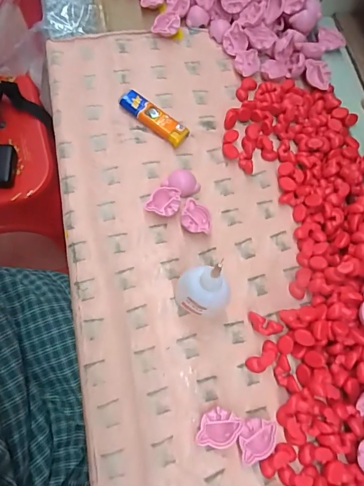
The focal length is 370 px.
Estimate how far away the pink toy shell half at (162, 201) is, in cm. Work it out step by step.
Endpoints: (145, 203), (180, 203)
Actual size ≈ 3.3 cm
Size in pixels = 180 - 145 = 35 px
Depth = focal length · actual size / size in pixels = 370 · 3.3 / 35 = 34.9 cm
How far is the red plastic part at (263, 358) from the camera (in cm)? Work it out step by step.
Endpoints: (250, 370), (276, 344)
Actual size ≈ 3.2 cm
Size in pixels = √((276 - 250)² + (370 - 344)²) = 37 px
Depth = focal length · actual size / size in pixels = 370 · 3.2 / 37 = 32.0 cm
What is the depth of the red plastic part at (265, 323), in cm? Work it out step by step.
Endpoints: (247, 316), (282, 331)
Actual size ≈ 3.3 cm
Size in pixels = √((282 - 247)² + (331 - 316)²) = 38 px
Depth = focal length · actual size / size in pixels = 370 · 3.3 / 38 = 32.1 cm
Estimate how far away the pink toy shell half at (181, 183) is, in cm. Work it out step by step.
Endpoints: (170, 174), (198, 192)
Actual size ≈ 3.3 cm
Size in pixels = √((198 - 170)² + (192 - 174)²) = 33 px
Depth = focal length · actual size / size in pixels = 370 · 3.3 / 33 = 37.0 cm
